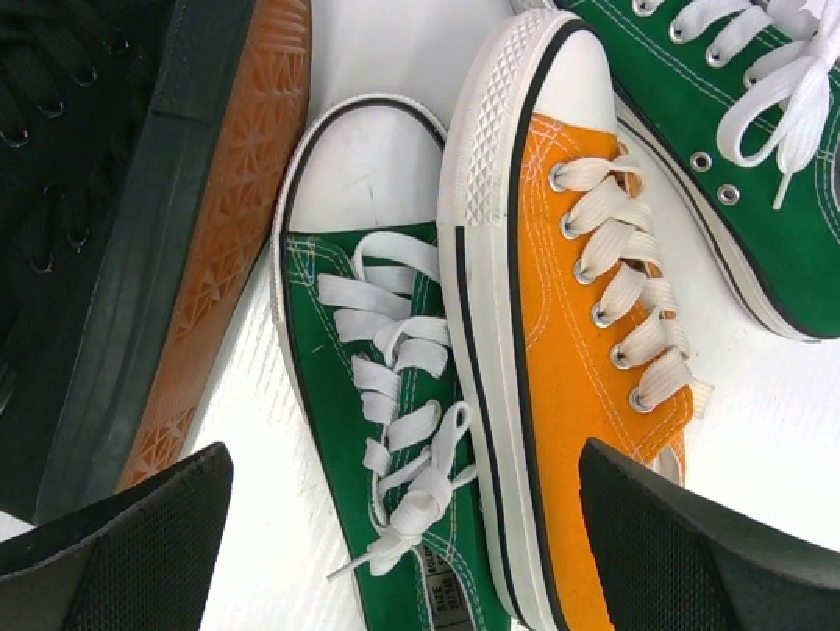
- Looking at this image, would you say the green shoe at (364, 339) sits within 130 millimeters of the gripper's fingertips in a direct line?
A) Yes B) No
- A)
- Where is the green shoe at (364, 339) relative to the orange shoe at (570, 342) in the image, left or right?
A) right B) left
- B)
- Does the brown sole need to be pushed right or left to be horizontally centred in the photo?
A) right B) left
- A)
